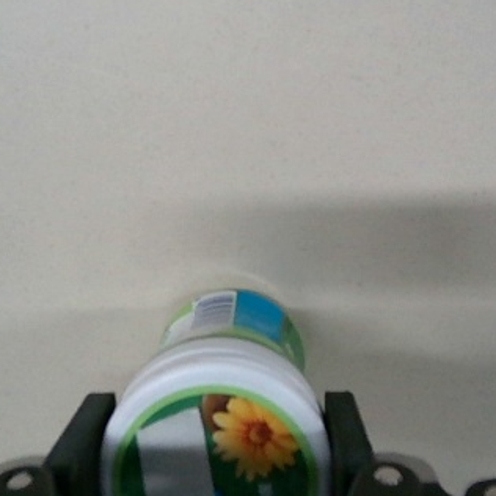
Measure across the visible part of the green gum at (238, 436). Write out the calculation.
True span ≈ 4.8 cm
Opposite edges: (104, 436), (325, 436)
Apparent span = 325 − 104 = 221 px
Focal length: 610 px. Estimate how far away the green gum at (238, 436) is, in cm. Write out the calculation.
Depth = focal length × true span / apparent span = 610 × 4.8 / 221 = 13.2 cm
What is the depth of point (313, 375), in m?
0.220
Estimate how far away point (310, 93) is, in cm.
20.4
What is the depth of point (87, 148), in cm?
21.2
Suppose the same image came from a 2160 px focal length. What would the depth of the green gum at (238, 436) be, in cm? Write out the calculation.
Depth = focal length × true span / apparent span = 2160 × 4.8 / 221 = 46.9 cm
